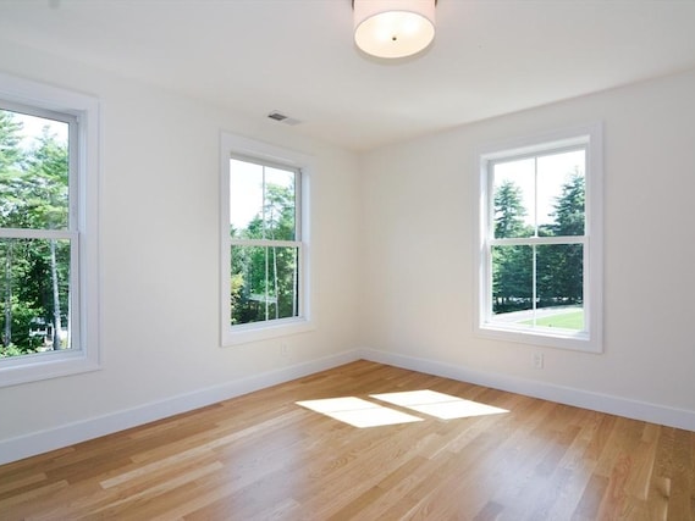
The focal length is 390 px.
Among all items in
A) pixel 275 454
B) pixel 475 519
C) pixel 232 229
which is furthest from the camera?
pixel 232 229

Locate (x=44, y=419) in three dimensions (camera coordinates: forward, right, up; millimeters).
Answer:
(2526, -1923, -1010)

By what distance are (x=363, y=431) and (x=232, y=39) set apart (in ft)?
8.85

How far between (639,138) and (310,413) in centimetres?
329

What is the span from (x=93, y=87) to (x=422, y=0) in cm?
230

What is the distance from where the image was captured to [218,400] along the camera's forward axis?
3360 millimetres

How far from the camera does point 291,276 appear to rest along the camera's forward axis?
13.7 feet

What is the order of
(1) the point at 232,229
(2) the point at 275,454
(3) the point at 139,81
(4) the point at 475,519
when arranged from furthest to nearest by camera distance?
(1) the point at 232,229, (3) the point at 139,81, (2) the point at 275,454, (4) the point at 475,519

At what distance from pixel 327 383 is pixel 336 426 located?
979mm

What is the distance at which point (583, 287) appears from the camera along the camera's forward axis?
320cm

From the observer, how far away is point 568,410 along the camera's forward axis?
304 centimetres

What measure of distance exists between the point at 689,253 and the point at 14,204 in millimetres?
4542

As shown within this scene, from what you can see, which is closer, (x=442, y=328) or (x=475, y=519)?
(x=475, y=519)

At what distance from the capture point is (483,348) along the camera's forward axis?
3.69 metres

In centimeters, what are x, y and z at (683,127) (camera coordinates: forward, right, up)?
(266, 238, 94)

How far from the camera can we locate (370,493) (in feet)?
6.65

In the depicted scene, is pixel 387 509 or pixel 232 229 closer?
pixel 387 509

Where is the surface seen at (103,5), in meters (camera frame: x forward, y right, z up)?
(2.06, -1.27, 1.33)

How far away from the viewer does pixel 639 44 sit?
231cm

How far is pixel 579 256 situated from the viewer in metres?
3.22

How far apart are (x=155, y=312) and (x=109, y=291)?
14.4 inches

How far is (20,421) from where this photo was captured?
8.01 feet

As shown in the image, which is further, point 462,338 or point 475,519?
point 462,338
